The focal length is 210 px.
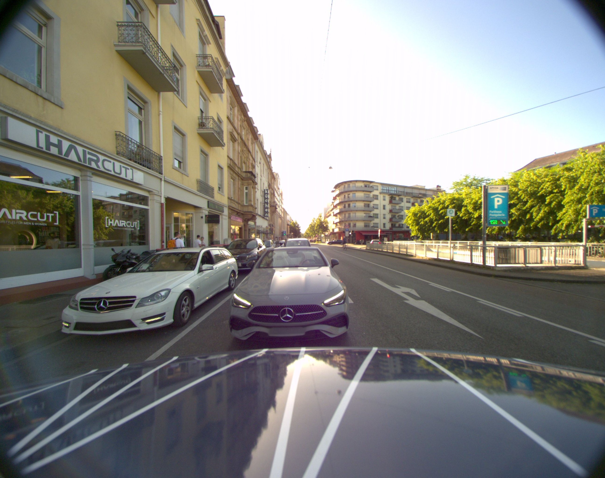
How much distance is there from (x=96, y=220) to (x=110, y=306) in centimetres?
4136

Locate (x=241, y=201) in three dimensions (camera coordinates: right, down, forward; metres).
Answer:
(-6.88, -4.39, 23.61)

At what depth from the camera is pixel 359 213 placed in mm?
61107

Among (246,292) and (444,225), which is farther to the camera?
(444,225)

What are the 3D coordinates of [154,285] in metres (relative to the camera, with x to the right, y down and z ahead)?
(-2.81, 0.84, 4.01)

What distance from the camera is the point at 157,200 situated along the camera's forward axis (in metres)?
9.87

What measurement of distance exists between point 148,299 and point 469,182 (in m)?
56.7

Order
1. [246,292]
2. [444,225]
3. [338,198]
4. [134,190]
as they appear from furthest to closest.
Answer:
1. [338,198]
2. [444,225]
3. [134,190]
4. [246,292]

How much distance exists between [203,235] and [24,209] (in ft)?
24.5

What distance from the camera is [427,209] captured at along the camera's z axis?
102 feet

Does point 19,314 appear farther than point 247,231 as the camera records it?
No

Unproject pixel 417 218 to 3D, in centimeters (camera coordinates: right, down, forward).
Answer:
(1746, -345, 3266)

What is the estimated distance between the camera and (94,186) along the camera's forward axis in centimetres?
711

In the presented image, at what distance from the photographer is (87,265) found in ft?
21.8

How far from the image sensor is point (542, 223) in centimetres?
1757

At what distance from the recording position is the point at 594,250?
46.4ft

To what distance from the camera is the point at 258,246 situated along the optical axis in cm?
1118

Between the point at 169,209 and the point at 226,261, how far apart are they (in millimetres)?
9101

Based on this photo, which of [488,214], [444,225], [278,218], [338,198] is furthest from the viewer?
[338,198]

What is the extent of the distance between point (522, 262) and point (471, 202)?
59.3 feet

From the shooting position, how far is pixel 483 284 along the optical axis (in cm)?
776

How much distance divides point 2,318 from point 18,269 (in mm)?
1351
